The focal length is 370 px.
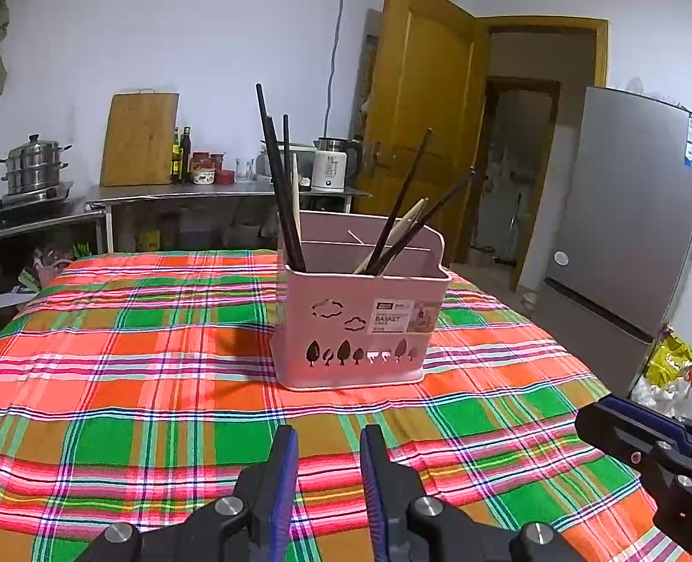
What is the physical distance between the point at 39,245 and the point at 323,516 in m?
1.413

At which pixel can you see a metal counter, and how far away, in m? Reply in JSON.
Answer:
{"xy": [202, 189], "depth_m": 1.366}

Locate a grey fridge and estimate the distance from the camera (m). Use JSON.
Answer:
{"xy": [635, 211], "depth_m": 0.909}

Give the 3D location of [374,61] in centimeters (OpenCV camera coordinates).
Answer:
(15.4, -113.5, 163.4)

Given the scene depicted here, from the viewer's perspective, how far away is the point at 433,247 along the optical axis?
35.3 cm

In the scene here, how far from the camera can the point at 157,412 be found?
24.8 centimetres

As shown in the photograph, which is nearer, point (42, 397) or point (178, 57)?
point (42, 397)

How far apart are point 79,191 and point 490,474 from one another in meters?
1.799

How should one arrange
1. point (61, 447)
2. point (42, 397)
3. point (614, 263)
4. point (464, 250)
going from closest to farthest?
point (61, 447)
point (42, 397)
point (614, 263)
point (464, 250)

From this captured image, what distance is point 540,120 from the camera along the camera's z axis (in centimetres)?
300.9

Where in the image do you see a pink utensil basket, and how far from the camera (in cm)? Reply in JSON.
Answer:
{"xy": [361, 330], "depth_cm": 31.4}

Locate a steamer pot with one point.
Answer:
(36, 163)

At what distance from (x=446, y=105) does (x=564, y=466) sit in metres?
2.030

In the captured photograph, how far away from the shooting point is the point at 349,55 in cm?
180.7

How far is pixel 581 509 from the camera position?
202 mm

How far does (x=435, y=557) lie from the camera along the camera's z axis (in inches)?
2.25

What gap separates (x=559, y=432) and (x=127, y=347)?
0.439 meters

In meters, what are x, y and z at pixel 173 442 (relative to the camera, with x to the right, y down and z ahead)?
(-0.126, 0.114, 0.227)

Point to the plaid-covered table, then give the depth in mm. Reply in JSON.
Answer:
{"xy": [98, 401], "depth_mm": 240}

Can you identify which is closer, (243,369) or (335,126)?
(243,369)

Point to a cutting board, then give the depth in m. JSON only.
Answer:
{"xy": [140, 139], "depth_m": 1.370}

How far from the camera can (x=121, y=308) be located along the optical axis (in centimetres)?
38.3

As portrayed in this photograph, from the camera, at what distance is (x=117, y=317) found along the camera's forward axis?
362mm
